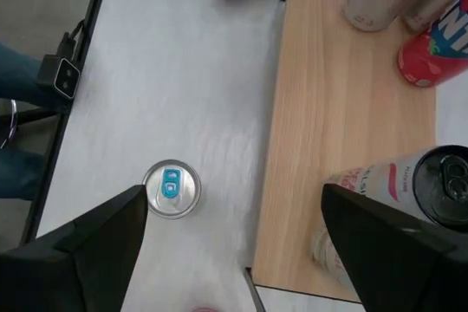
If this photo is mirrored horizontally, which side of the blue-topped can @ x=172, y=180 will the red can @ x=445, y=50 be on, left or right?
(A) right
(B) left
B
Is the blue-topped can @ x=172, y=180's center x pixel coordinate greater than the red can @ x=445, y=50's?
(A) no
(B) yes
A
